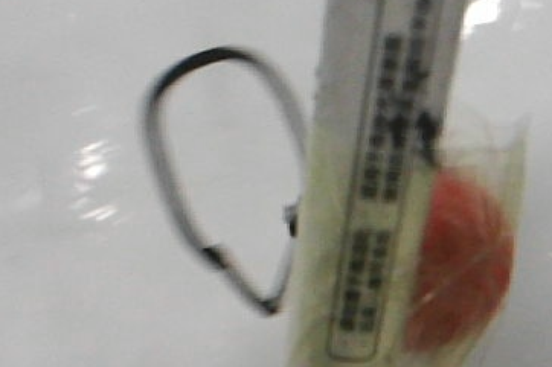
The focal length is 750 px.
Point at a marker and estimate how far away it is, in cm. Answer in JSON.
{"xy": [395, 9], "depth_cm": 7.6}
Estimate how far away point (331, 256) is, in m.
0.089
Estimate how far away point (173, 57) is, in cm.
18.3
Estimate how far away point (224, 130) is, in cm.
18.9
